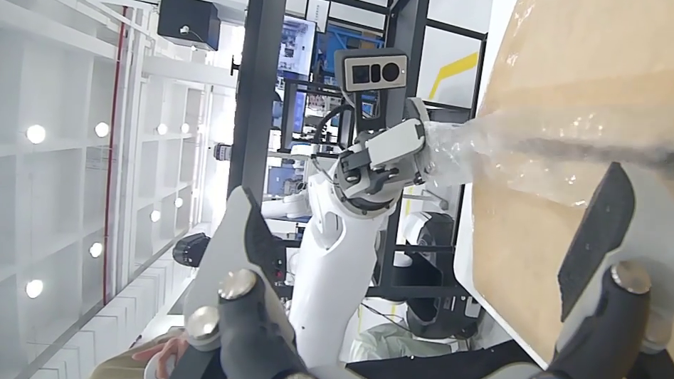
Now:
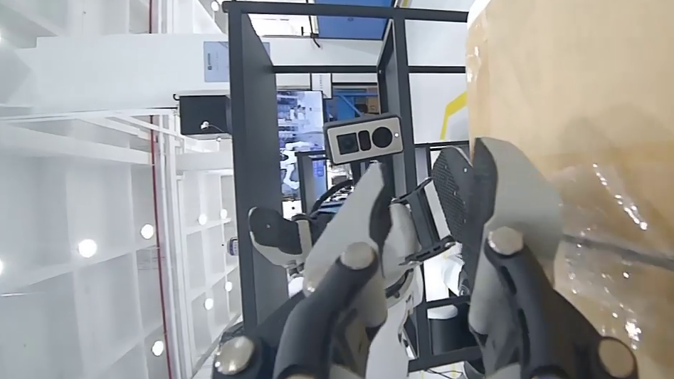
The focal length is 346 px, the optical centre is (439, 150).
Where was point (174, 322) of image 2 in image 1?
[117, 227]
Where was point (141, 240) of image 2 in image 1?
[94, 137]
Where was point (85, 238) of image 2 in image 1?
[35, 123]
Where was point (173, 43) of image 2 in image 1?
out of view
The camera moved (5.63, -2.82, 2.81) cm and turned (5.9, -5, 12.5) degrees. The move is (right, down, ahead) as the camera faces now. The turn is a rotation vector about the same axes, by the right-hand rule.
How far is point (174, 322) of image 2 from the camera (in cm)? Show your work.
Same point in image 1: (117, 227)
Lens distortion: too large to triangulate
Depth by eye ≈ 407.3 cm
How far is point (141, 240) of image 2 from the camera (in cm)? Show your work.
Same point in image 1: (94, 137)
Lens distortion: too large to triangulate
Depth by eye ≈ 409.8 cm
